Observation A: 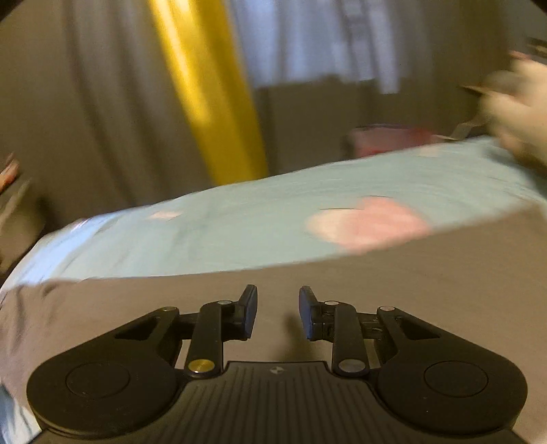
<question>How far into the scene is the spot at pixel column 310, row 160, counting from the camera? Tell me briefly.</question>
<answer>1.263 meters from the camera.</answer>
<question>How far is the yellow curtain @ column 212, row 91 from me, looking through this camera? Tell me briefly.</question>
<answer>1.032 meters.</answer>
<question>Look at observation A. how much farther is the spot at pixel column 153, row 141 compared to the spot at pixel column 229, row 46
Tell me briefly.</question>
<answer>About 0.258 meters.</answer>
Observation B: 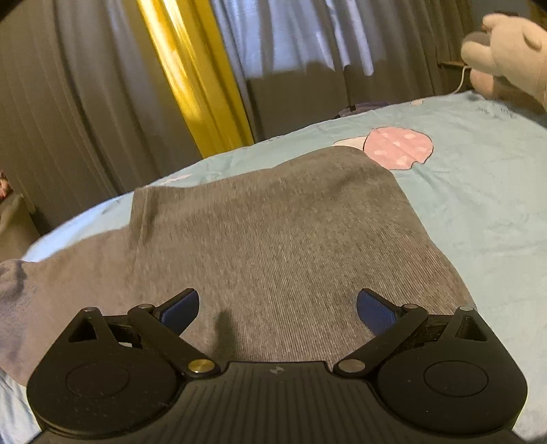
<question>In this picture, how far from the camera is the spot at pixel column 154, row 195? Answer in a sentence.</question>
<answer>It's about 0.258 meters away.</answer>
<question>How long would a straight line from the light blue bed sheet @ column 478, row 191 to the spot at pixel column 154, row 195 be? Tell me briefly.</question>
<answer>Estimated: 0.341 meters.</answer>
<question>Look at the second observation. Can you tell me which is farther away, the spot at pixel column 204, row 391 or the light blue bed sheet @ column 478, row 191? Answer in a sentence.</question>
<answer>That's the light blue bed sheet @ column 478, row 191.</answer>
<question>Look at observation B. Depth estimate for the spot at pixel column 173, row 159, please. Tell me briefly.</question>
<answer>Around 1.274 meters.</answer>
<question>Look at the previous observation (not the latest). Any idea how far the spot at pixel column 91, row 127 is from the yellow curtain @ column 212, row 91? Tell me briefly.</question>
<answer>Roughly 0.792 meters in a straight line.</answer>
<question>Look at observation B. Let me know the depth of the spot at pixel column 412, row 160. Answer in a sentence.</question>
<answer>That's 0.271 meters.</answer>
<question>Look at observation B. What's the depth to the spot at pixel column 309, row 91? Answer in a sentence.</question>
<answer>Its depth is about 1.143 meters.</answer>
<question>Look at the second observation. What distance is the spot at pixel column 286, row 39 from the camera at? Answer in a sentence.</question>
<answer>The camera is 0.985 meters from the spot at pixel column 286, row 39.</answer>
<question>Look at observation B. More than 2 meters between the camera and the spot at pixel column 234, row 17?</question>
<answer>No.</answer>
